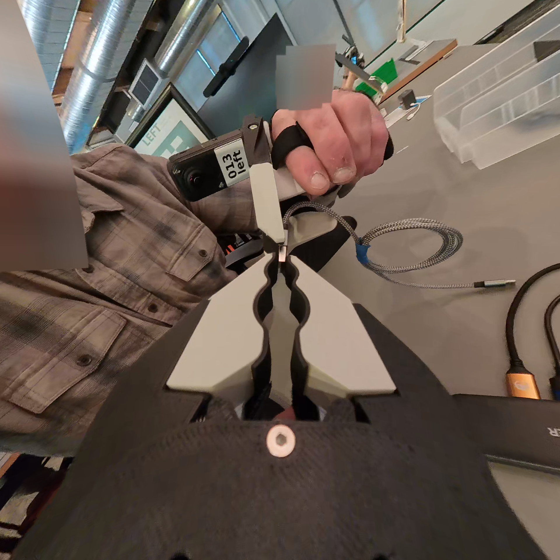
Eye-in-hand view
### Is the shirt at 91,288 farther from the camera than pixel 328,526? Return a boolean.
True

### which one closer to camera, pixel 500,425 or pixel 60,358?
Pixel 500,425.

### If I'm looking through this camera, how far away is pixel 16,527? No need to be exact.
146 centimeters.

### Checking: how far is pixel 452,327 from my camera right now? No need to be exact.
23 centimeters.

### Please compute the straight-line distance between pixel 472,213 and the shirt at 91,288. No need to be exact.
50 centimeters.

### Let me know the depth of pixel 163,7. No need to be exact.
358 centimeters.

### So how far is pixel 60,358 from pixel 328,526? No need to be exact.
32 centimeters.

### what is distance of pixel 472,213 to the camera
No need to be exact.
31 centimeters.

